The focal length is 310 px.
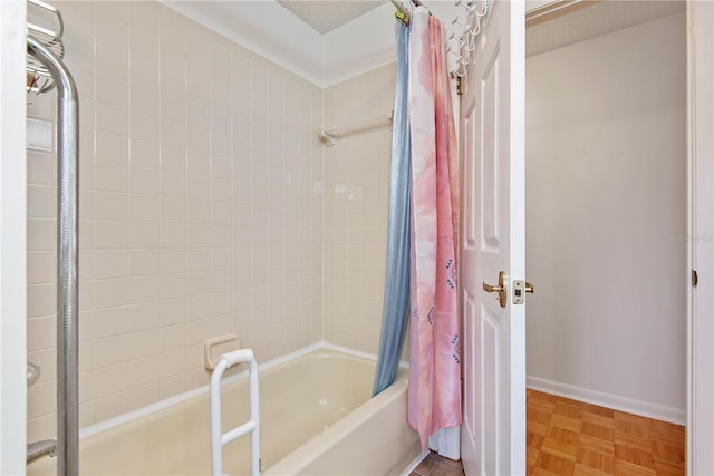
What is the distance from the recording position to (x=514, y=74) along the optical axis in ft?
2.79

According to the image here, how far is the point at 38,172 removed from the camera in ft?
3.30

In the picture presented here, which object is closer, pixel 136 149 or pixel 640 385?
pixel 136 149

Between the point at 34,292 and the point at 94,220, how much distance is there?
0.93 ft

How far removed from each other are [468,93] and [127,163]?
1.44 m

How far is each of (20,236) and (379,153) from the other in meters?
1.66

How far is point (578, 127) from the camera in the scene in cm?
209

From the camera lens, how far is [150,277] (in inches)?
49.2

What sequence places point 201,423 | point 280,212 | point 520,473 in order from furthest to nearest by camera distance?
point 280,212, point 201,423, point 520,473

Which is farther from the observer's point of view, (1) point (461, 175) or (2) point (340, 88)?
(2) point (340, 88)

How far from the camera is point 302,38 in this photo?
1.88 meters

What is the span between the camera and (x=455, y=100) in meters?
1.55

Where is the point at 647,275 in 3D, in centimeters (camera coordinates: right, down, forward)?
(177, 23, 189)

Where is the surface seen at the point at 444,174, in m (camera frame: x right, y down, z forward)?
(0.38, -0.28, 1.36)

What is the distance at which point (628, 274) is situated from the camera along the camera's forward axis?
1.94 metres

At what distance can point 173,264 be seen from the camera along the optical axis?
51.9 inches

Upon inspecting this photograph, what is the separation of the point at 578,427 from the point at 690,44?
1926 mm

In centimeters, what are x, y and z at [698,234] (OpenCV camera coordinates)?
(124, -1, 112)

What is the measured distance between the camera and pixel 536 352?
2.23 meters

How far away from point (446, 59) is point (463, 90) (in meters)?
0.17

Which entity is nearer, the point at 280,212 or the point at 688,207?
the point at 688,207

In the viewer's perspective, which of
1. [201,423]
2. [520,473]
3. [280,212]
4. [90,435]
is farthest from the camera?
[280,212]

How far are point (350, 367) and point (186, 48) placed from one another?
1.81m
